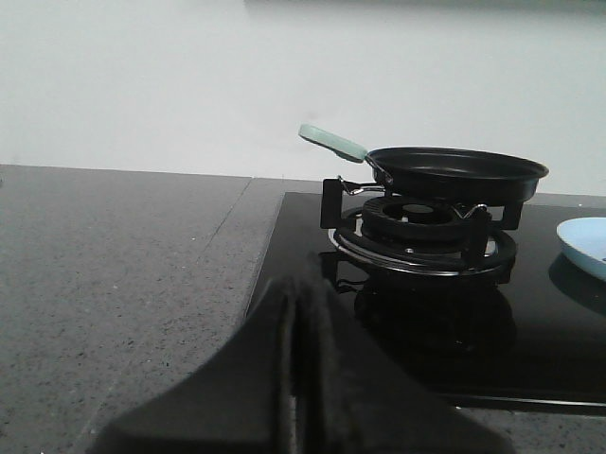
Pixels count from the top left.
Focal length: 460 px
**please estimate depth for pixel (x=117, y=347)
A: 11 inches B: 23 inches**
A: 11 inches

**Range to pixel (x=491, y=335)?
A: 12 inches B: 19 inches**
A: 12 inches

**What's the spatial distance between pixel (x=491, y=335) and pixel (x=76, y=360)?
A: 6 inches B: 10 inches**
B: 10 inches

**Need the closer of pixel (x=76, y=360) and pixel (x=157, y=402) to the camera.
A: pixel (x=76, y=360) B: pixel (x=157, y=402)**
B: pixel (x=157, y=402)

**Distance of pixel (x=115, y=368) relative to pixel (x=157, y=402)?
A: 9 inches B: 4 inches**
A: 9 inches

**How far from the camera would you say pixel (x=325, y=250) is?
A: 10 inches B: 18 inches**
B: 18 inches

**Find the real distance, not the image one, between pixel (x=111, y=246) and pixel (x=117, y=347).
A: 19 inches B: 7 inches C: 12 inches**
B: 7 inches

